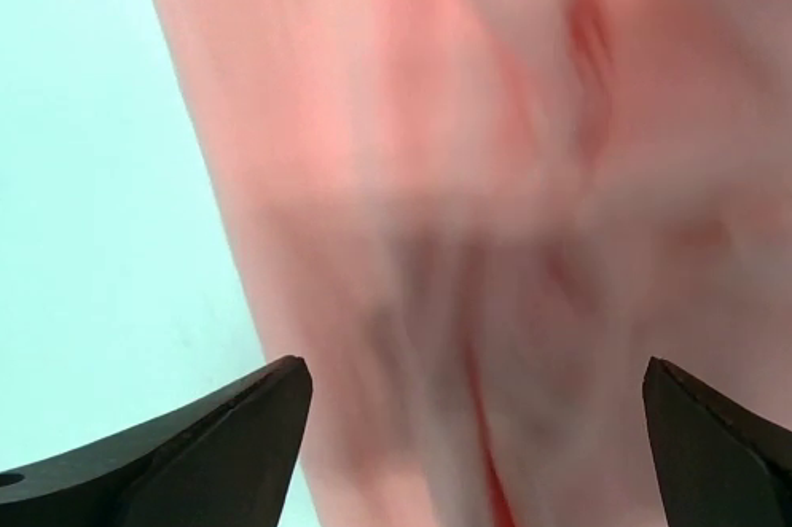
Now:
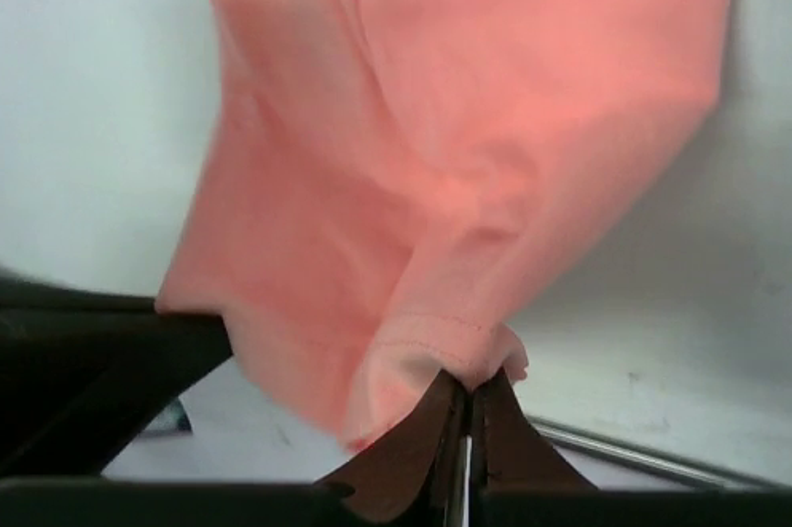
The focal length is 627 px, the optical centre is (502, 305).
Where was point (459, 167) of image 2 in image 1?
out of view
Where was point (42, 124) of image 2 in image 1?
out of view
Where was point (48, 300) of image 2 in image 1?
moved
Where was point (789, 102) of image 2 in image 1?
out of view
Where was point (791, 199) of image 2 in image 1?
out of view
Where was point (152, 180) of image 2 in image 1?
out of view
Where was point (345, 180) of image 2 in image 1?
out of view
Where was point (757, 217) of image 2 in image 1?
out of view
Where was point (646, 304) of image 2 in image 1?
out of view
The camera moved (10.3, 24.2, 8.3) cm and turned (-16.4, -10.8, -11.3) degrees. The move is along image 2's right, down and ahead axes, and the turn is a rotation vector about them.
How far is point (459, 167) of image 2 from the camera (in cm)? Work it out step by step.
In image 1: out of view, so can't triangulate
Estimated depth ≈ 21.2 cm
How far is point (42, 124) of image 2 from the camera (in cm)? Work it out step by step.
In image 1: out of view, so can't triangulate
Estimated depth ≈ 34.4 cm
